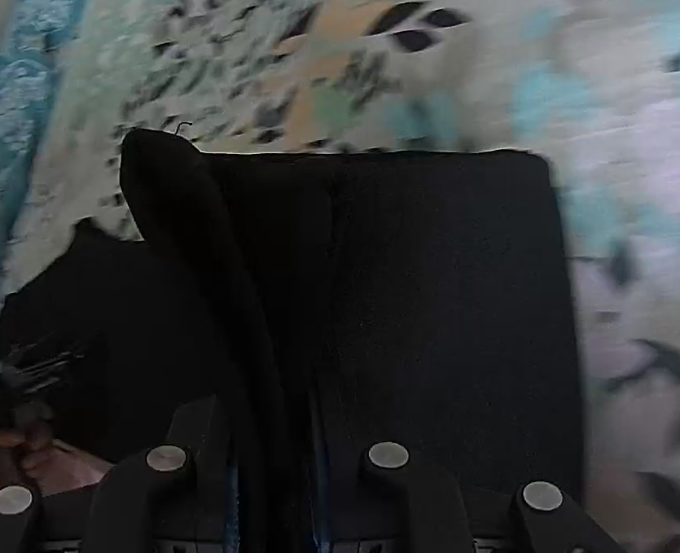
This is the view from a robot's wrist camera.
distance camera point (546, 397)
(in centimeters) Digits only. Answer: 17.1
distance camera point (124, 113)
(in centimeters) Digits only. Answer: 58.5
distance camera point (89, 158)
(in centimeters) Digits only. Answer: 63.5
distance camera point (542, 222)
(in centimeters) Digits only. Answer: 19.2
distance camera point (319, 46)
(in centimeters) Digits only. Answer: 33.1
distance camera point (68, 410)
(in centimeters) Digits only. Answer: 46.1
